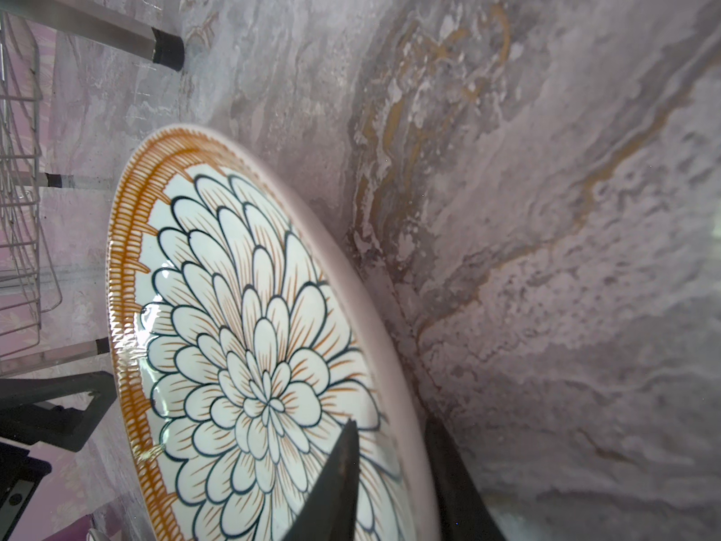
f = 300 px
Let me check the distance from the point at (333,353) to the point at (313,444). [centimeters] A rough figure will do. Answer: 4 cm
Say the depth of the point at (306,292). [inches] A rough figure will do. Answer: 5 in
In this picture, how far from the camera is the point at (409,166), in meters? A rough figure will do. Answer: 0.09 m
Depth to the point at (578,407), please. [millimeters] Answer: 68 mm
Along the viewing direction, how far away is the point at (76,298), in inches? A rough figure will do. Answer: 18 in
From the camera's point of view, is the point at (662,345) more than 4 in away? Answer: no
